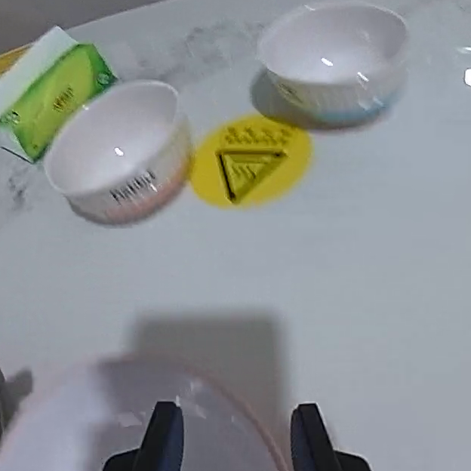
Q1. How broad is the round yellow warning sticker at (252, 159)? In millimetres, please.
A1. Roughly 98 millimetres.

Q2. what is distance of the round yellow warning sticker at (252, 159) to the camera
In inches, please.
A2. About 13.7 inches from the camera.

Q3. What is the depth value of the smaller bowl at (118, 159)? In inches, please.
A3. I'd estimate 15.0 inches.

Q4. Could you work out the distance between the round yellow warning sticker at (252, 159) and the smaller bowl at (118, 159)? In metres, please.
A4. Roughly 0.119 metres in a straight line.

